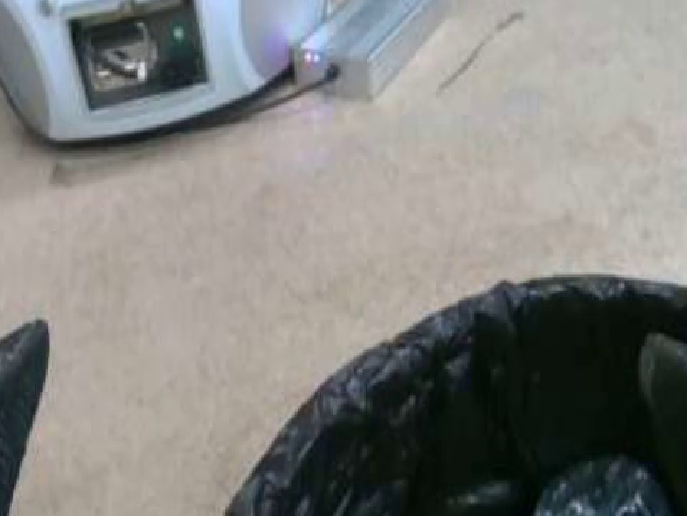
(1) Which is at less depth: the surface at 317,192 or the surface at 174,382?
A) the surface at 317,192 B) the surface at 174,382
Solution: B) the surface at 174,382
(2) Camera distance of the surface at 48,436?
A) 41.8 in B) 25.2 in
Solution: B) 25.2 in
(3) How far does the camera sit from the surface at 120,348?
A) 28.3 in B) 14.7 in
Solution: A) 28.3 in
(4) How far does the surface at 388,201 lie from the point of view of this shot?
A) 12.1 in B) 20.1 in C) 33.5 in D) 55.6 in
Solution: C) 33.5 in
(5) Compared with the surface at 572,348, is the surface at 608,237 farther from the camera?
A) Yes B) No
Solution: A) Yes
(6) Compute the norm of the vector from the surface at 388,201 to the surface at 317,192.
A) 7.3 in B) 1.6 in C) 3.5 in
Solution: C) 3.5 in
